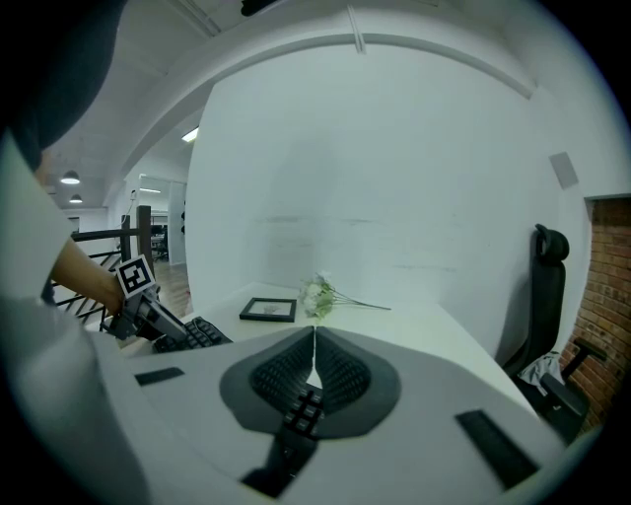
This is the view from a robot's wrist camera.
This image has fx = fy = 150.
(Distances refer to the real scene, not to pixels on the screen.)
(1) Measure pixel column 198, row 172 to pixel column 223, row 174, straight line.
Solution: 22.6cm
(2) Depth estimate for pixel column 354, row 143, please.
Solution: 48.7cm
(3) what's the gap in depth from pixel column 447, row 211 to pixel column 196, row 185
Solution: 23.9cm
